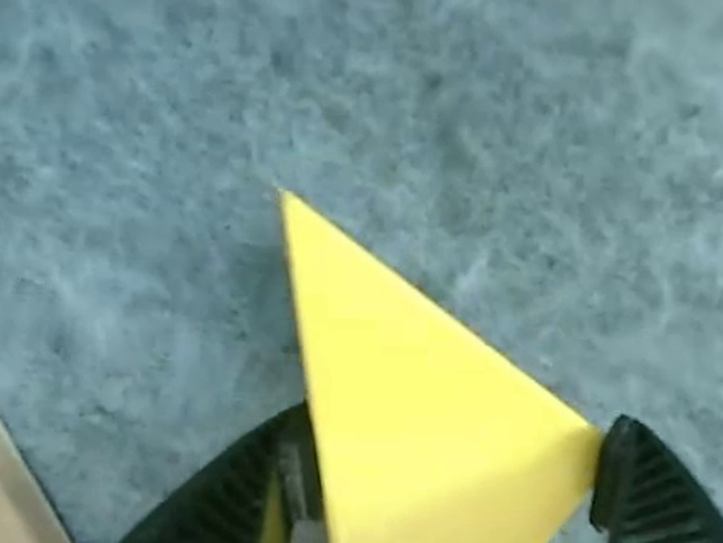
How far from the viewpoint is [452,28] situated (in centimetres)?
11.5

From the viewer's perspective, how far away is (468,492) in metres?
0.11

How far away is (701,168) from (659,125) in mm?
11

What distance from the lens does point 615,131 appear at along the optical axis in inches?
4.65

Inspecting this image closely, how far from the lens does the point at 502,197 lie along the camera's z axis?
0.401 feet

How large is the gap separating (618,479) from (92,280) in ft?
0.30

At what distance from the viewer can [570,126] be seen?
0.387ft

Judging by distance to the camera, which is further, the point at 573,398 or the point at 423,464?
the point at 573,398

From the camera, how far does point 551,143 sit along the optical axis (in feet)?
0.39

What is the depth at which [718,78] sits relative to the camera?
115mm

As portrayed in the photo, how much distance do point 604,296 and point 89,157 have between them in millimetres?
90

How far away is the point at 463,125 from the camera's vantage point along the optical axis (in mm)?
119

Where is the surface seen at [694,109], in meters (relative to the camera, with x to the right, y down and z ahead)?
(0.054, -0.026, 0.116)

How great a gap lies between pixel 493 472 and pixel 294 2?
0.08 metres

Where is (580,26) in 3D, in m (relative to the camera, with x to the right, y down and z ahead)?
(0.034, -0.038, 0.114)

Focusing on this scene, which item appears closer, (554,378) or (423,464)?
(423,464)
